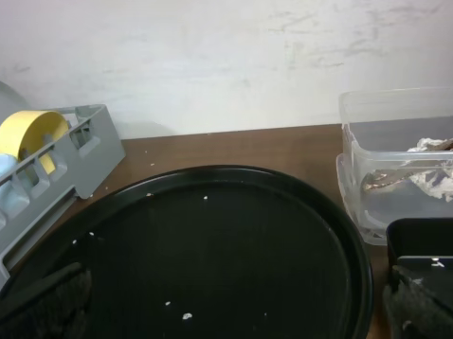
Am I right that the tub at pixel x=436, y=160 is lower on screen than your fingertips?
No.
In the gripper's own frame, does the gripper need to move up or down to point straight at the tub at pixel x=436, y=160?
Down.
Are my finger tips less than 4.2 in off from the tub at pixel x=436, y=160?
No.
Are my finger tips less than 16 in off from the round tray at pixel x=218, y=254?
Yes.
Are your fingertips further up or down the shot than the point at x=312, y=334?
Up.
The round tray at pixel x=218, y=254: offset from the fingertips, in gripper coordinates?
Left: 0.8 in, down: 6.0 in, forward: 7.5 in.
